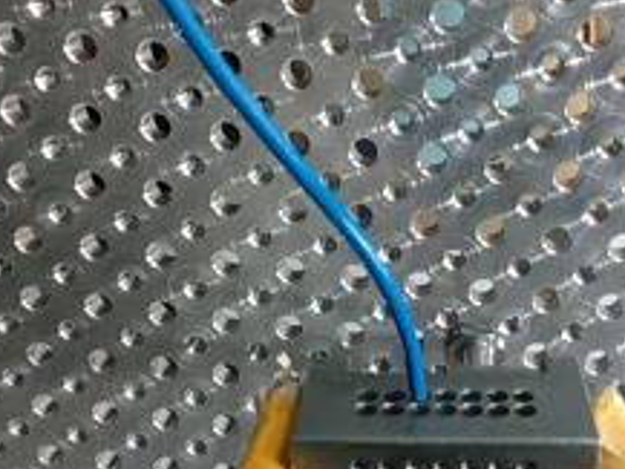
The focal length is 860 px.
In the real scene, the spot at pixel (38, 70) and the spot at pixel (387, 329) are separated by 12.6 cm, point to point.
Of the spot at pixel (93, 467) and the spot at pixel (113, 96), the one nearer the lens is the spot at pixel (113, 96).
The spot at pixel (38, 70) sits 26.3 cm from the camera.
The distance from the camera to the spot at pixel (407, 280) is 26.9 cm.
